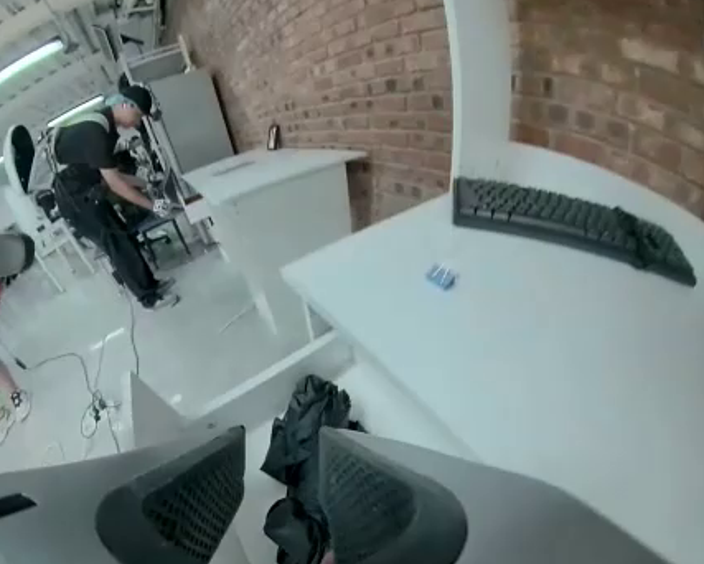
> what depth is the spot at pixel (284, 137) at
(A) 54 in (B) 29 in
(A) 54 in
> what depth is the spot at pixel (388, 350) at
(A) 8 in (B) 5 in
(A) 8 in
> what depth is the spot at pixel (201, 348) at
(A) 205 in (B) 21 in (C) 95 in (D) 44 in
(D) 44 in
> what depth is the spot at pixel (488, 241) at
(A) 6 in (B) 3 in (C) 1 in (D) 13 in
(D) 13 in
